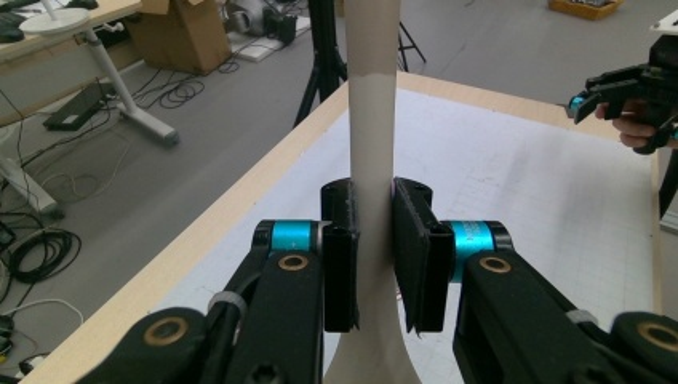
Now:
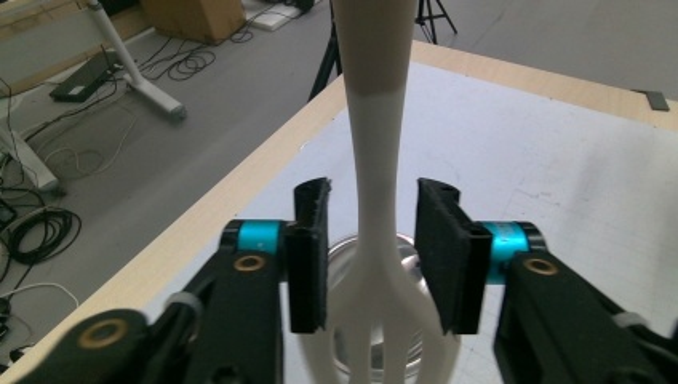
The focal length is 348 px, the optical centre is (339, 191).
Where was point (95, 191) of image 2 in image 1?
[93, 212]
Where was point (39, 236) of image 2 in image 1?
[39, 256]
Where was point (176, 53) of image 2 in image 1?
[166, 83]
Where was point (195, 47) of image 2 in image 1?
[185, 77]
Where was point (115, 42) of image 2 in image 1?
[112, 74]
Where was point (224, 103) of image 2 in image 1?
[215, 128]
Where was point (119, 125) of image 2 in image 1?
[114, 151]
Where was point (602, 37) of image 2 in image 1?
[550, 64]
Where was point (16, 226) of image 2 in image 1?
[16, 247]
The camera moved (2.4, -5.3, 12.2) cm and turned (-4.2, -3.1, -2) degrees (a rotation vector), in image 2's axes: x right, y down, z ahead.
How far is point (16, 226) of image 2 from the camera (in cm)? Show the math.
Same point in image 1: (16, 247)
Lens distortion: small
Corrected for the turn = (16, 247) rotated by (4.2, 3.1, 2) degrees = (50, 209)
Parallax in x = 50 - 16 = 34 px
Pixels from centre = 50 - 339 = -289 px
Depth = (focal length * move right - pixels from centre * move ahead) / parallax = (348 * 2.4 - (-289) * 12.2) / 34 = (835.2 - (-3525.8)) / 34 = 4361 / 34 = 128.3 cm
